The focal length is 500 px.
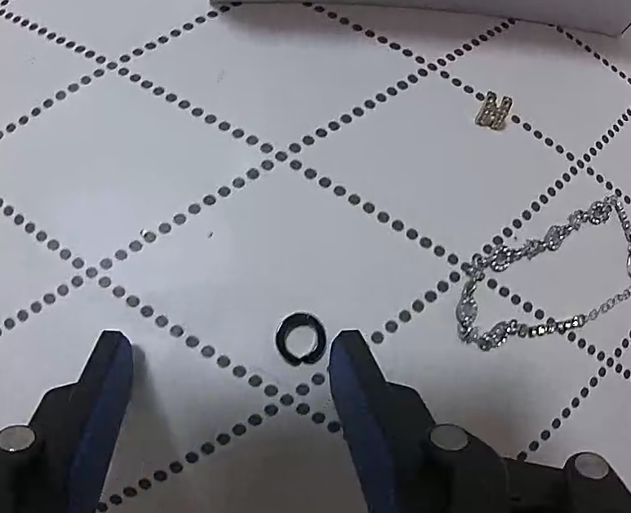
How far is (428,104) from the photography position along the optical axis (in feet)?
0.510

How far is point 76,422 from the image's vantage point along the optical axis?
79mm

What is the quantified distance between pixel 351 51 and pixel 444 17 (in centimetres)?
4.3

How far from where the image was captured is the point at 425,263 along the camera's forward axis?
0.467 feet

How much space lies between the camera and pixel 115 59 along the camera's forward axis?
0.474 feet

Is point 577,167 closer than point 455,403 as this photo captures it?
No

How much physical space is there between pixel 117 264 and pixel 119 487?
62mm

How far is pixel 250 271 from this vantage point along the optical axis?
135 millimetres

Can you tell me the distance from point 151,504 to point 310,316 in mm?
67

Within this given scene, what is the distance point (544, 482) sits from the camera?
0.077 meters

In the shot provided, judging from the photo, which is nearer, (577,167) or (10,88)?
(10,88)

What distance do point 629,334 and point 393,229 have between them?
0.094 m

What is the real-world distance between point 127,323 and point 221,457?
44 millimetres

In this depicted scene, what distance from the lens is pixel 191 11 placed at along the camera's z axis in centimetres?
15.3

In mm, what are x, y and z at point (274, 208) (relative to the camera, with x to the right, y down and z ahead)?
(-11, -13, 140)

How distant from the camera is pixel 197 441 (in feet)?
0.401

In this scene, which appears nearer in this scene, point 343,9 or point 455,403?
point 455,403

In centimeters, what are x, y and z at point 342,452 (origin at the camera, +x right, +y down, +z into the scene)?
(0.9, 5.2, 12.7)

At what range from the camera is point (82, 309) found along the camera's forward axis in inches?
4.93

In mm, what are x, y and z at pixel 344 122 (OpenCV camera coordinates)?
(9, -40, 150)

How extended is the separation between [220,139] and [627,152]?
15.3 centimetres
